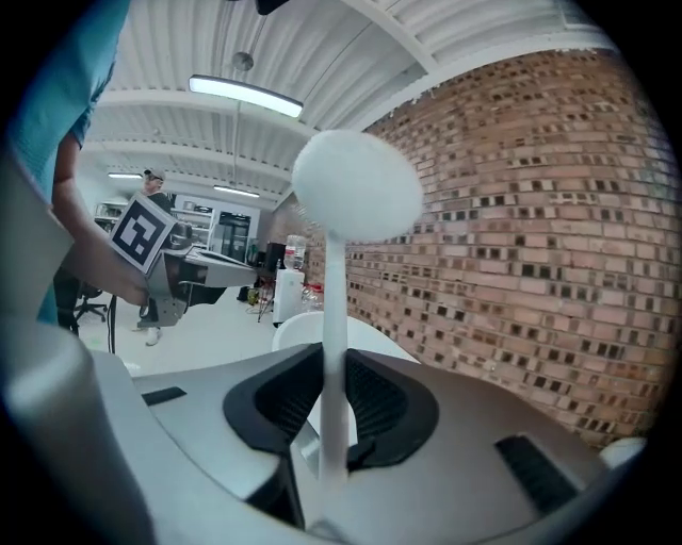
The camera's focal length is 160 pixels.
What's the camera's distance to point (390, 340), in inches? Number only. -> 36.7
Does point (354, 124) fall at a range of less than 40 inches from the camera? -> nope
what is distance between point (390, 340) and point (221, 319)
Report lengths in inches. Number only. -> 87.6
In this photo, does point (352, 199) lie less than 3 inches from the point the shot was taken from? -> nope
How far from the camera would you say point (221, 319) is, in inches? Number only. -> 75.3
